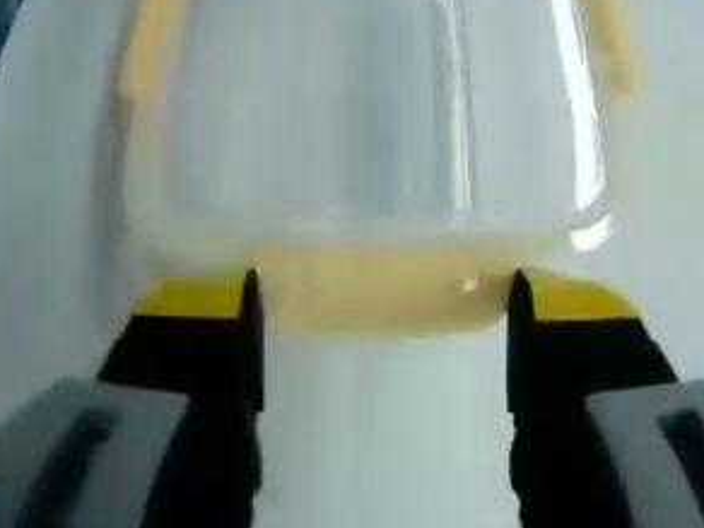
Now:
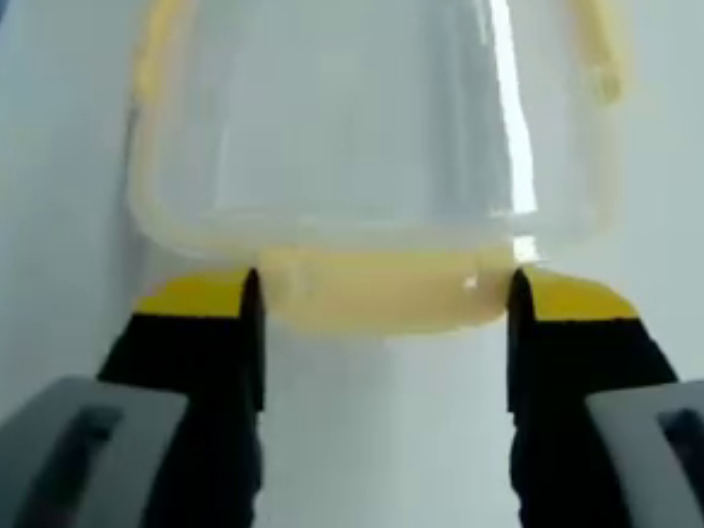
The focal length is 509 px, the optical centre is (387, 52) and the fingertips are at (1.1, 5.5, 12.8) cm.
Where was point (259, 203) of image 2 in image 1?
[257, 201]
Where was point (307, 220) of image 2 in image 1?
[306, 220]
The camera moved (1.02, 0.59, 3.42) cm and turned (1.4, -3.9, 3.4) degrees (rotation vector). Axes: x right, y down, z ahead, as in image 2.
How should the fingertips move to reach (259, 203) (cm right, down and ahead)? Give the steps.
Match in image 1: (257, 201)
Lens distortion: small
Corrected for the turn = (257, 201) rotated by (-1.4, 3.9, -3.4) degrees = (302, 219)
Shift in x = 302 − 259 = 43 px
Pixels from centre = 302 − 387 = -85 px
Depth = (focal length × move right − pixels from centre × move ahead) / shift = (509 × 1.02 − (-85) × 3.42) / 43 = (519.18 − (-290.7)) / 43 = 809.88 / 43 = 18.8 cm
Right of the camera ≈ -5.0 cm
Down from the camera ≈ 5.9 cm
From the fingertips = (right, down, depth) − fingertips = (-5.0, 5.9, 18.8) − (1.1, 5.5, 12.8) = (-6.1, 0.4, 6.0) cm
Between the fingers? no
